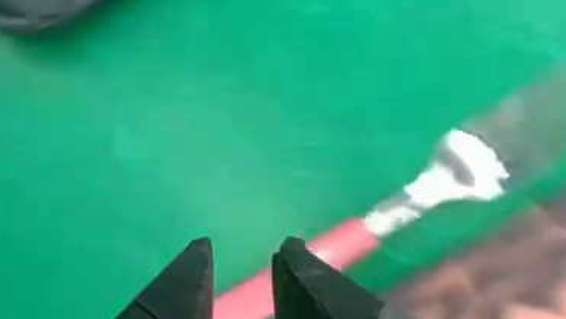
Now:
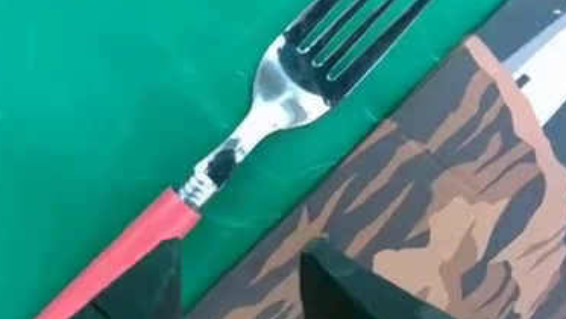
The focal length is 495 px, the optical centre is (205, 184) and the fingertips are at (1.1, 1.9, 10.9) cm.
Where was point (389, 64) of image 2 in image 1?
[549, 168]
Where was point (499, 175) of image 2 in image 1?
out of view
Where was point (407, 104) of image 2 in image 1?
[560, 199]
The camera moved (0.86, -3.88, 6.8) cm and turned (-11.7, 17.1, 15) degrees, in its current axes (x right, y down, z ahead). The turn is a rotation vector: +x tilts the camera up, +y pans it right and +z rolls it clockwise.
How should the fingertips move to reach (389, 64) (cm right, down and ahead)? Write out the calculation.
Match in image 1: (549, 168)
Lens distortion: small
Without the rotation = (549, 168) rotated by (11.7, -17.1, -15) degrees = (347, 12)
Parallax in y = 12 - 64 = -52 px
Pixels from centre = 12 - 184 = -172 px
Depth = (focal length * move down - pixels from centre * move ahead) / parallax = (495 * (-3.88) - (-172) * 6.8) / (-52) = (-1920.6 - (-1169.6)) / (-52) = -751 / (-52) = 14.4 cm
Right of the camera = (x - centre x) * depth / focal length = (389 - 205) * 14.4 / 495 = 5.4 cm
Down from the camera = (y - centre y) * depth / focal length = (64 - 184) * 14.4 / 495 = -3.5 cm
Offset = (right, down, depth) - fingertips = (5.4, -3.5, 14.4) - (1.1, 1.9, 10.9) = (4.3, -5.4, 3.5) cm
Between the fingers? no
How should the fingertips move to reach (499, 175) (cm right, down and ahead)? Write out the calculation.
Match in image 1: out of view, so can't triangulate
Depth by eye: about 13.9 cm
Right of the camera: about 8.4 cm
Down from the camera: about -0.2 cm
Offset = (right, down, depth) - fingertips = (8.4, -0.2, 13.9) - (1.1, 1.9, 10.9) = (7.3, -2.1, 3.0) cm
Between the fingers? no
